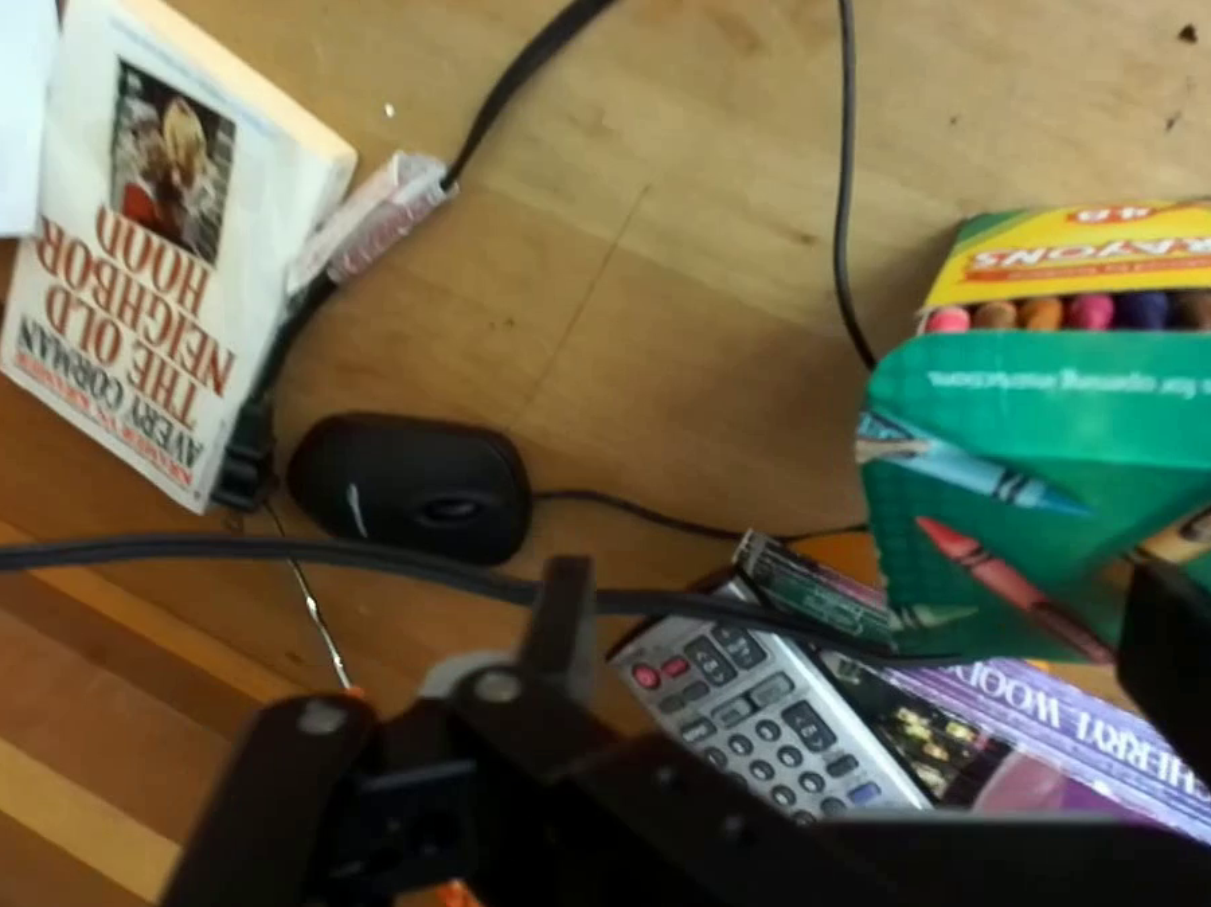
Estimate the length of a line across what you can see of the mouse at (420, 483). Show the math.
True size ≈ 9.9 cm
Endpoints: (290, 457), (532, 507)
Size in pixels = √((532 - 290)² + (507 - 457)²) = 247 px
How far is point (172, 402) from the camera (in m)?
0.391
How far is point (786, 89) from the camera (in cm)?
27.6
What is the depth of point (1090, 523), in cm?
16.2
